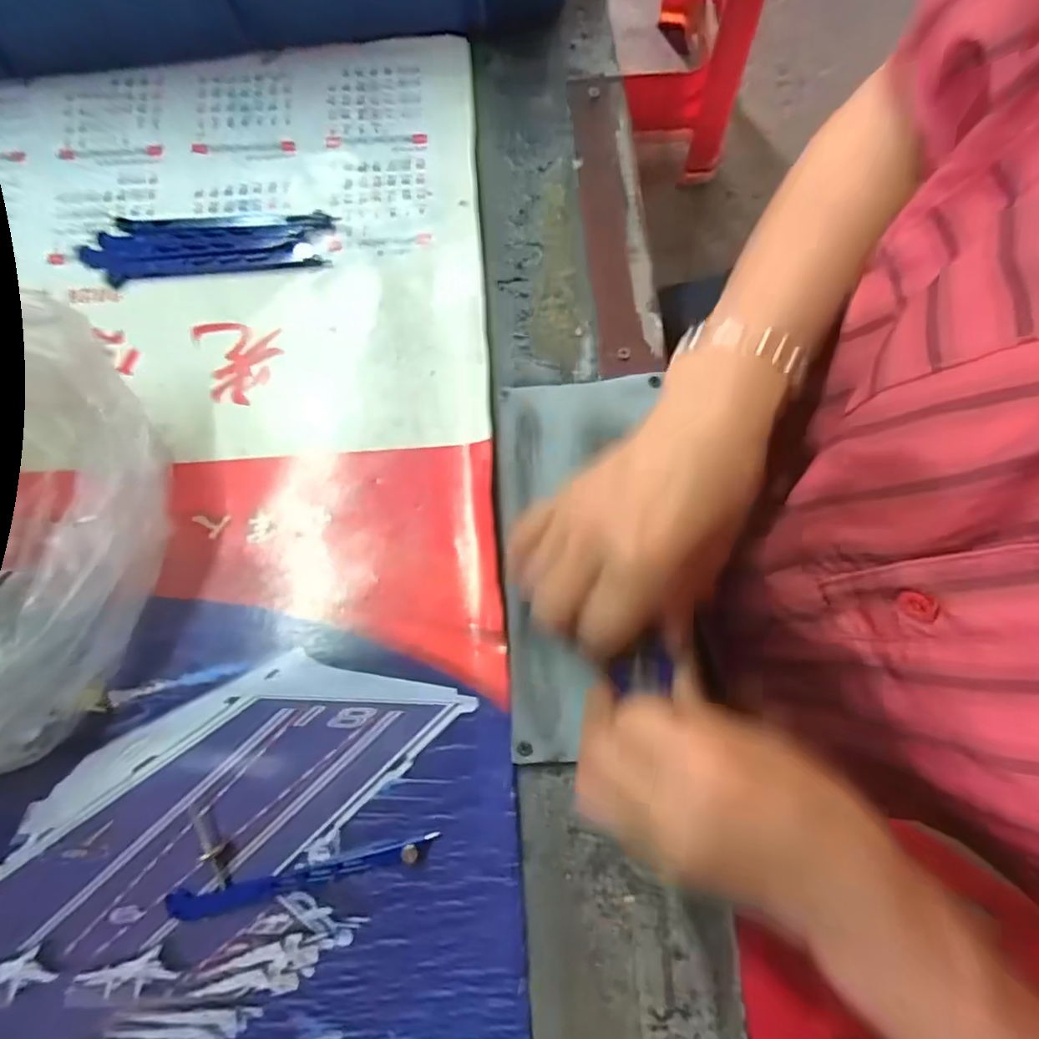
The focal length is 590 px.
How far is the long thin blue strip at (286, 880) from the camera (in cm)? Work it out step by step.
Edge pixels: (166, 910), (428, 850)
Real span ≈ 12.7 cm
Span in the image = √((428 - 166)² + (910 - 850)²) = 269 px
Distance from the camera = focal length × real span / span in the image = 590 × 12.7 / 269 = 27.9 cm
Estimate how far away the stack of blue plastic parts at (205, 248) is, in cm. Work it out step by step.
Edge pixels: (77, 257), (335, 229)
Real span ≈ 15.2 cm
Span in the image = √((335 - 77)² + (257 - 229)²) = 260 px
Distance from the camera = focal length × real span / span in the image = 590 × 15.2 / 260 = 34.5 cm
